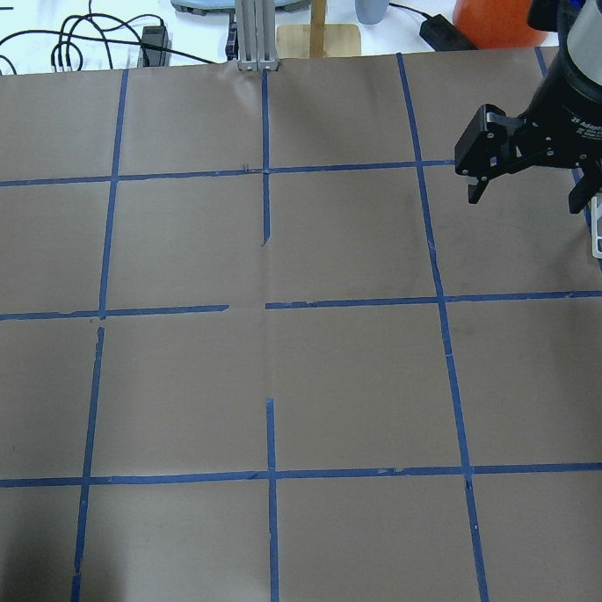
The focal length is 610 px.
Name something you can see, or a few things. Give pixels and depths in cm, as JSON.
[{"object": "aluminium frame post", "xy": [257, 19], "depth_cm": 97.1}, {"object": "black cable bundle", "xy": [149, 37], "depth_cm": 121.2}, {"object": "wooden stand base", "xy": [316, 38], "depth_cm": 113.9}, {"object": "black power adapter", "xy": [440, 33], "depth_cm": 115.6}]
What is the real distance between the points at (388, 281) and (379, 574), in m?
0.39
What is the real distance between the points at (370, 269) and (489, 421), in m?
0.27
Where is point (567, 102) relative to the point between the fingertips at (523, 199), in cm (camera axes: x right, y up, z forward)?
-3.4, 3.9, -14.6
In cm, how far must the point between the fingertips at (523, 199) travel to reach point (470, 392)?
32.7
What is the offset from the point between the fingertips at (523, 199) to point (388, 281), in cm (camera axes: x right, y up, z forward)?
-5.4, -5.9, 32.2
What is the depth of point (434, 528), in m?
0.75
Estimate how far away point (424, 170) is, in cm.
95.9
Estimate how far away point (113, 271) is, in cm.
92.2
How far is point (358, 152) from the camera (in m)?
0.99
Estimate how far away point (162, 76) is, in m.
1.09
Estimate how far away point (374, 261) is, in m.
0.90
